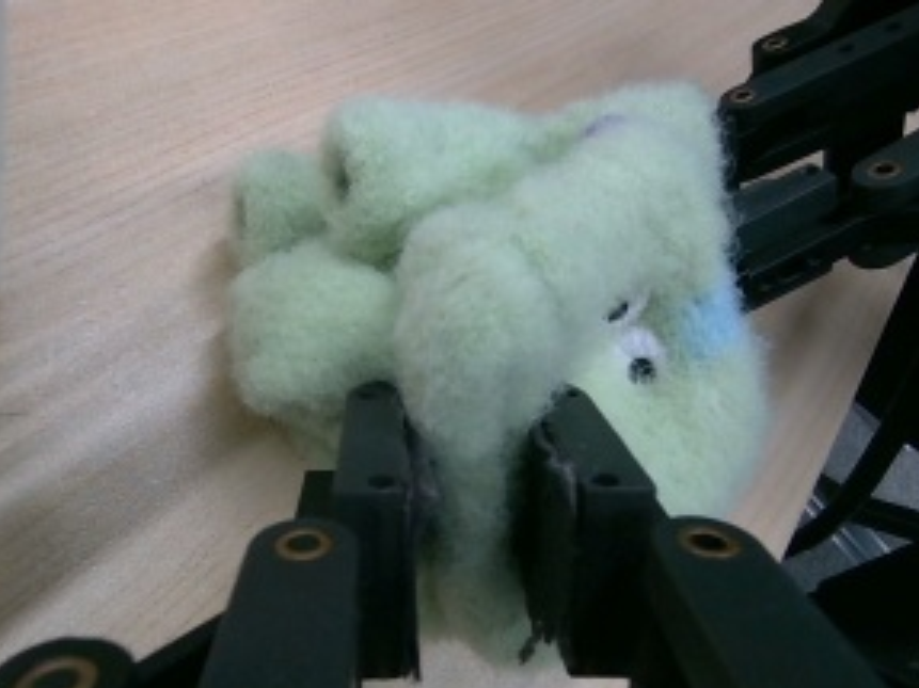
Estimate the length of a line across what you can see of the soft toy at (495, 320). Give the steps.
Actual size ≈ 7.9 cm
Edge pixels: (484, 106), (514, 656)
Apparent size = √((514 − 484)² + (656 − 106)²) = 551 px
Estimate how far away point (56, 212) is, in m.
0.115
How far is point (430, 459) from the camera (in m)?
0.085
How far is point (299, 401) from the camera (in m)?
0.095
